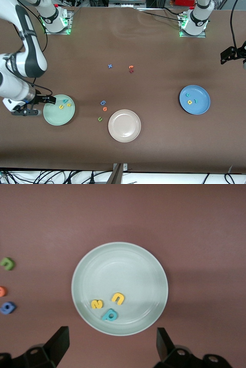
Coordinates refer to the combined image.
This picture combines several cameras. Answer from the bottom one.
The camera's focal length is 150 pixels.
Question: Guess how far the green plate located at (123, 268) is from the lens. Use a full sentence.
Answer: The z-distance from the camera to the green plate located at (123, 268) is 32.0 cm.

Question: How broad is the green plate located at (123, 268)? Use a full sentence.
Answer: The real-world width of the green plate located at (123, 268) is close to 19.9 cm.

